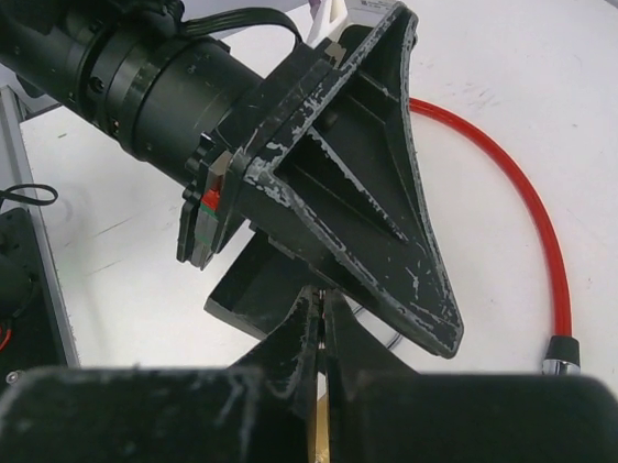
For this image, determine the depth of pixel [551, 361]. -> About 11.9 inches from the camera.
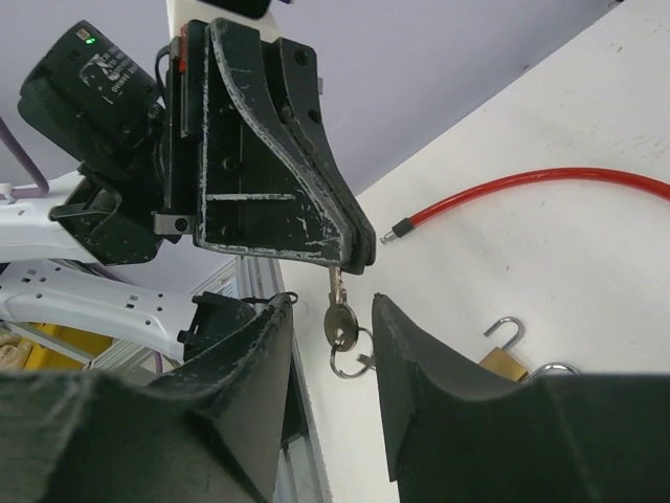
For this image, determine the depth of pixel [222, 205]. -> About 7.2 inches from the camera.
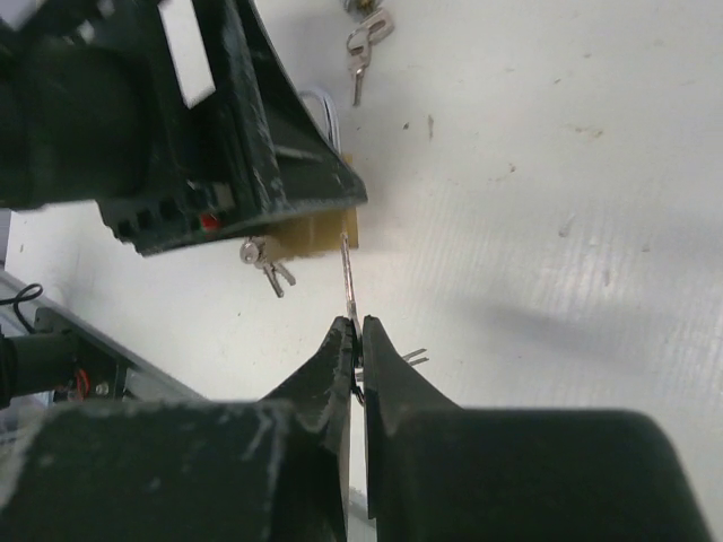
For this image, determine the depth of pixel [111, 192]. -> About 6.4 inches from the camera.
